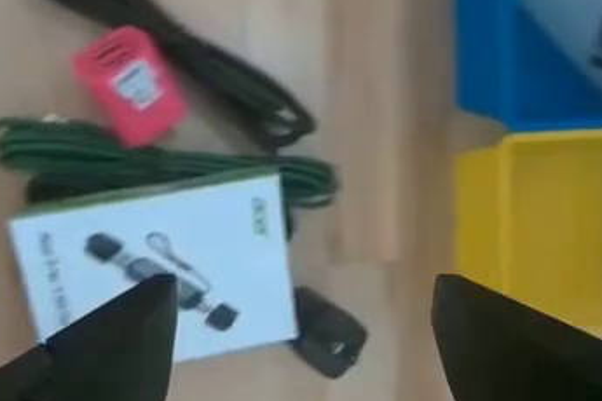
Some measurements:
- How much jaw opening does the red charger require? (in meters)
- The red charger measures 0.032m across.
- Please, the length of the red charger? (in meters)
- The estimate for the length of the red charger is 0.049m.
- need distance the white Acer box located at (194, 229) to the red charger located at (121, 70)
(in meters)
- Taking depth into account, the white Acer box located at (194, 229) and the red charger located at (121, 70) are 0.074m apart.
